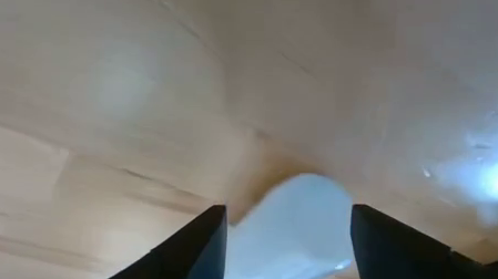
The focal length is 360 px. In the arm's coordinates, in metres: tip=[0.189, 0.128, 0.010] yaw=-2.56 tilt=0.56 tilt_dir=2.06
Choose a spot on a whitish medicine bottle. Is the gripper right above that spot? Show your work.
Whitish medicine bottle: pixel (291, 231)
Where the gripper would land: (297, 156)
Gap right in the picture ≈ -0.001 m
Gap up in the picture ≈ -0.025 m
Picture right, in the arm's axes = (cos(yaw), sin(yaw)) = (cos(-2.56), sin(-2.56)) = (-0.836, -0.549)
Picture up, in the arm's axes = (-sin(yaw), cos(yaw)) = (0.549, -0.836)
Move = gap right * picture right + gap up * picture up = -0.001 * (-0.836, -0.549) + (-0.025) * (0.549, -0.836) = (-0.013, 0.021) m
Target = tip + move = (0.189, 0.128) + (-0.013, 0.021) = (0.176, 0.149) m
Distance to move = sqrt((-0.013)^2 + 0.021^2) = 0.025 m
Lined up (within 0.02 m)? 0.025 >= 0.02, so no
